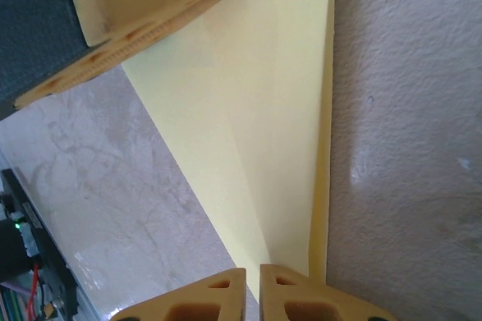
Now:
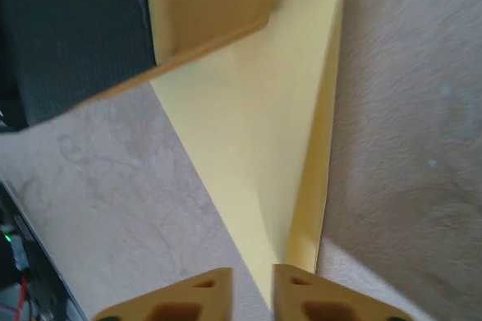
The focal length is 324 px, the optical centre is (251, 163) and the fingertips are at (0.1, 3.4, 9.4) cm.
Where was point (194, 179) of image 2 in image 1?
[174, 173]
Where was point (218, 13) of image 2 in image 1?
out of view
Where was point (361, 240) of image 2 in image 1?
[365, 259]
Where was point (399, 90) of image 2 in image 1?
[416, 57]
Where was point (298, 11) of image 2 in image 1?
out of view
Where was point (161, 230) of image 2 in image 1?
[147, 227]
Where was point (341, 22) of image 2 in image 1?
out of view
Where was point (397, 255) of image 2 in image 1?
[412, 284]
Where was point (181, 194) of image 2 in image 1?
[162, 189]
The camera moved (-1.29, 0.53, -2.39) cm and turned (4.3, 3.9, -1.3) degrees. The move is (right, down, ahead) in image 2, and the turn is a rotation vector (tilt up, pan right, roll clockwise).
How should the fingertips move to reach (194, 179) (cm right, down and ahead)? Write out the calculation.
In image 1: (174, 173)
Lens distortion: small
With the camera's turn undone = (174, 173) rotated by (-4.3, -3.9, 1.3) degrees = (149, 196)
Disparity in x = 149 − 194 = -45 px
Pixels from centre = 149 − 251 = -102 px
Depth = (focal length × move right − pixels from centre × move ahead) / disparity = (324 × (-1.29) − (-102) × (-2.39)) / (-45) = (-417.96 − 243.78) / (-45) = -661.74 / (-45) = 14.7 cm
Right of the camera = (x − centre x) × depth / focal length = (194 − 251) × 14.7 / 324 = -2.6 cm
Down from the camera = (y − centre y) × depth / focal length = (179 − 163) × 14.7 / 324 = 0.7 cm
Offset = (right, down, depth) − fingertips = (-2.6, 0.7, 14.7) − (0.1, 3.4, 9.4) = (-2.7, -2.7, 5.3) cm
Is that point where the fingertips would close? no
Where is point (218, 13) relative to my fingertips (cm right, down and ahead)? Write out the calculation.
In image 1: out of view, so can't triangulate
Depth by eye ≈ 7.9 cm
Right of the camera = (x − centre x) × depth / focal length = (218 − 251) × 7.9 / 324 = -0.8 cm
Down from the camera = (y − centre y) × depth / focal length = (13 − 163) × 7.9 / 324 = -3.7 cm
Offset = (right, down, depth) − fingertips = (-0.8, -3.7, 7.9) − (0.1, 3.4, 9.4) = (-0.9, -7.1, -1.5) cm
Is that point where the fingertips would close? no
